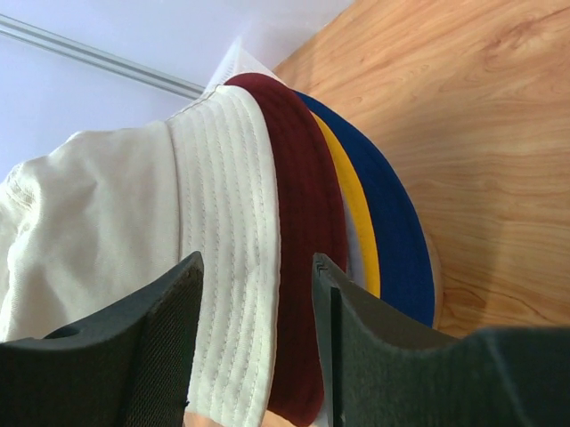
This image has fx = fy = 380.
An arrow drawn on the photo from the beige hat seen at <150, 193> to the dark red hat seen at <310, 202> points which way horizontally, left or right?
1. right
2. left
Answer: 1. right
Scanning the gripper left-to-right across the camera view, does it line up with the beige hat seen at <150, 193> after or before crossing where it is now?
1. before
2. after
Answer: 1. before
